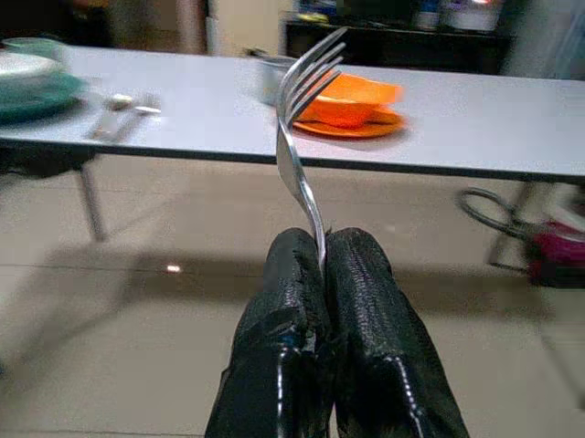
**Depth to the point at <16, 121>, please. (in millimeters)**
Somewhere near 533mm.

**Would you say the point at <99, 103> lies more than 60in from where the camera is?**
No.

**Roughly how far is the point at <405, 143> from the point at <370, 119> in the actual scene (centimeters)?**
Around 8.1cm, point to point.

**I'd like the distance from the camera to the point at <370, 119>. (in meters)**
Estimated at 0.612m.

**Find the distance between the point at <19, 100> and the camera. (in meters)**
Estimated at 0.543m.

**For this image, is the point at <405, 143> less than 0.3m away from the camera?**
No.

